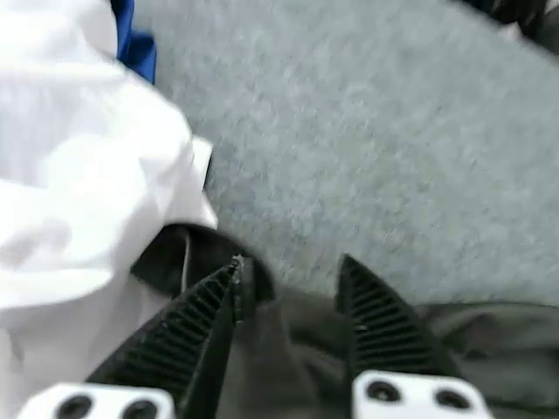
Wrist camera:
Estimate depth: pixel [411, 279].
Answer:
258 millimetres.
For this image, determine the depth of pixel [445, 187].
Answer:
269 millimetres.
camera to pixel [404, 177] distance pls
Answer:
266 millimetres.
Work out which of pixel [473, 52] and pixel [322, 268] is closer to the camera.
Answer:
Pixel [322, 268].
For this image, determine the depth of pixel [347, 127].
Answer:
266 millimetres.
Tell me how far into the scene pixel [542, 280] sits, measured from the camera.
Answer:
271 millimetres.
